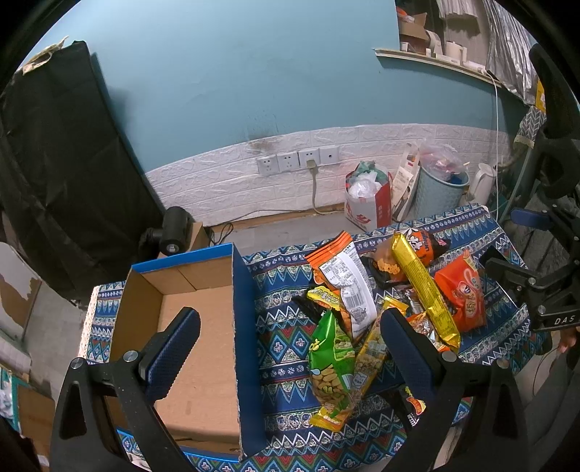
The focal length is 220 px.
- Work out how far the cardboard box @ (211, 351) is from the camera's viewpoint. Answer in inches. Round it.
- Roughly 13 inches from the viewpoint.
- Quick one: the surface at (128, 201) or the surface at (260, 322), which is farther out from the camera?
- The surface at (128, 201) is the farther one.
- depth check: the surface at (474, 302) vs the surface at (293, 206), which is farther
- The surface at (293, 206) is further.
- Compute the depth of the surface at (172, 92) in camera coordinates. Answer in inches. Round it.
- 23 inches from the camera.
